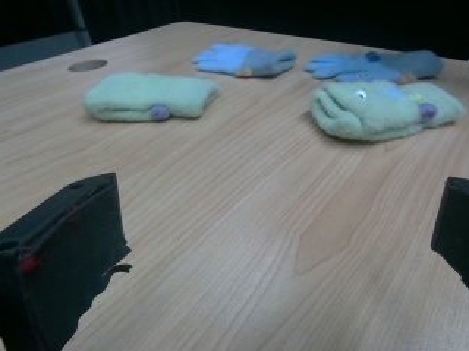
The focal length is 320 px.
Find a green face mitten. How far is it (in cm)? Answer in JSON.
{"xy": [365, 111], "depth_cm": 23.2}
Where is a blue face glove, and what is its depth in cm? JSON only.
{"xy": [238, 60], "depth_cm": 37.5}
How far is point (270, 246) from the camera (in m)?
0.165
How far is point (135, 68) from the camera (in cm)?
40.4
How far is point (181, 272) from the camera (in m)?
0.154
